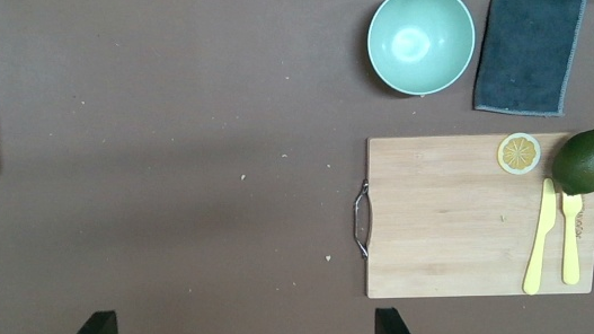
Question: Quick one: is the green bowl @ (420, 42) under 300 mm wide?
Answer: yes

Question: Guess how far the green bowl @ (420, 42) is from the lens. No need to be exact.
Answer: around 23 in

